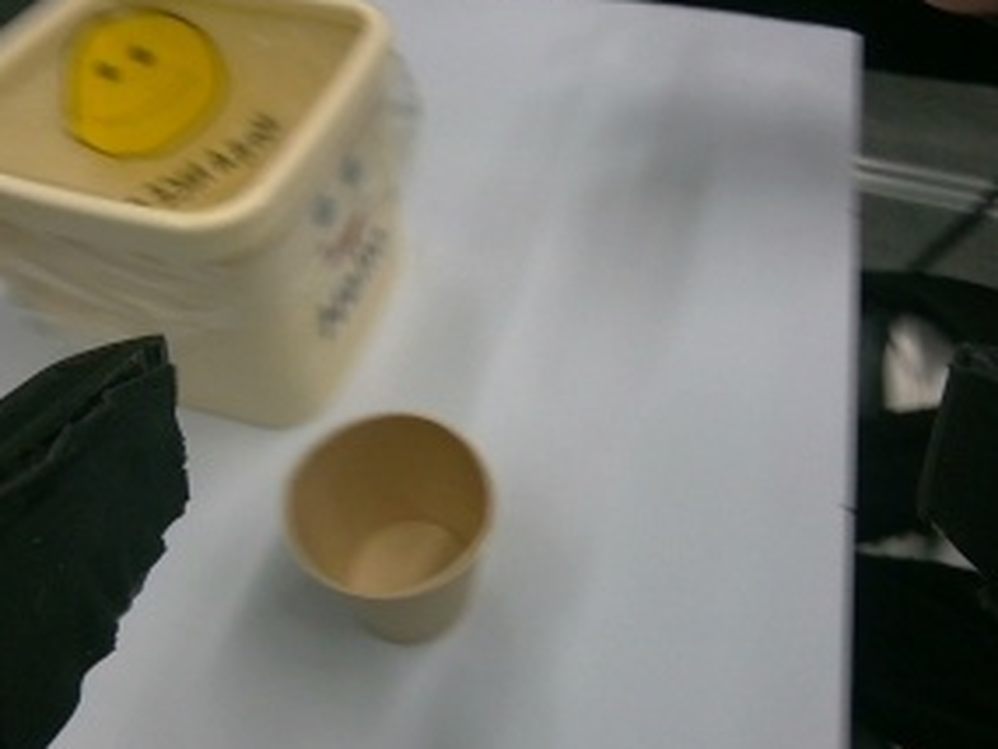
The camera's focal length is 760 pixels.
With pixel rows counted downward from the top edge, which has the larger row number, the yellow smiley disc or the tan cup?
The tan cup.
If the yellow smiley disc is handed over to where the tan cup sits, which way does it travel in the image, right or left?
Right.
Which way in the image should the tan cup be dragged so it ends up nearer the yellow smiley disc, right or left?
Left.
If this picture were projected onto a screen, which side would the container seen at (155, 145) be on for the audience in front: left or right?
Left.
